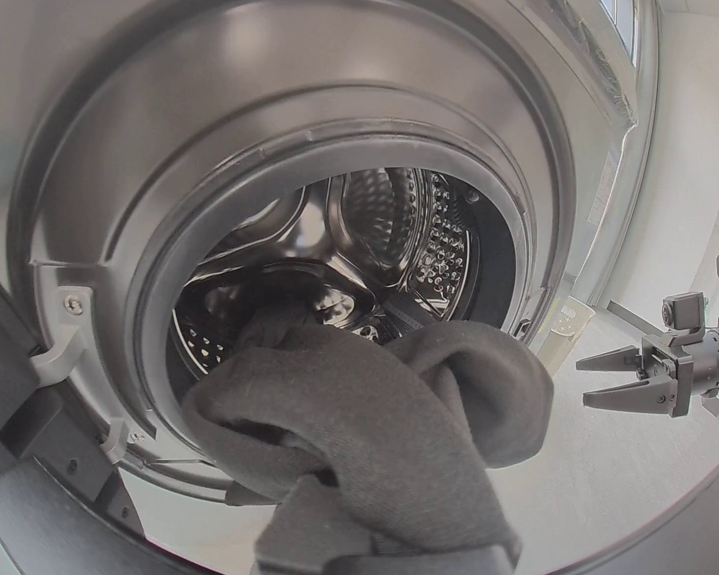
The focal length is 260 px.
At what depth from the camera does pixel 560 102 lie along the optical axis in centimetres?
11.9

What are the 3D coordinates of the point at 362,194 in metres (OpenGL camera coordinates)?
(0.004, 0.161, -0.425)

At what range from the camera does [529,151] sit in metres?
0.140

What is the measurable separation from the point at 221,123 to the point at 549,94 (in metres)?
0.195

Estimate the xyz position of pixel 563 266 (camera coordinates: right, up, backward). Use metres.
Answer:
(0.229, 0.018, -0.236)

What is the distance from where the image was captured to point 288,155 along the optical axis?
0.091m

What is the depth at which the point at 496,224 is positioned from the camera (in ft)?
0.573

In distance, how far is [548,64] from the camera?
3.89 inches

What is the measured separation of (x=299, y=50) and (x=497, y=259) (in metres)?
0.213

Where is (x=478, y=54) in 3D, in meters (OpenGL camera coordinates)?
(0.060, 0.119, -0.091)

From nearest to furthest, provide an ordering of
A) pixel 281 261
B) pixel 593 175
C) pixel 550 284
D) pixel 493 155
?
pixel 493 155 < pixel 593 175 < pixel 550 284 < pixel 281 261

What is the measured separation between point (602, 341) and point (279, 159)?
1.841m

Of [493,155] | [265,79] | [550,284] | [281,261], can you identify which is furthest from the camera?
[281,261]

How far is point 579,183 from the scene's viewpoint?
0.175 metres

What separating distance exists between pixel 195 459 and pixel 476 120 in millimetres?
320

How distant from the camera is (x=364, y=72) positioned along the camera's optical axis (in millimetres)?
85

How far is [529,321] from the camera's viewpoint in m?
0.271

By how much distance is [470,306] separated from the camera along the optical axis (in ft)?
0.914

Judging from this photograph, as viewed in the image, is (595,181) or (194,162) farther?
(595,181)

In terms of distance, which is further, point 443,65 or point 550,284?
point 550,284

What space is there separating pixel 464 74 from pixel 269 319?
0.355m

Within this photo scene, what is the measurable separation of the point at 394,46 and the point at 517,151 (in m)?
0.109
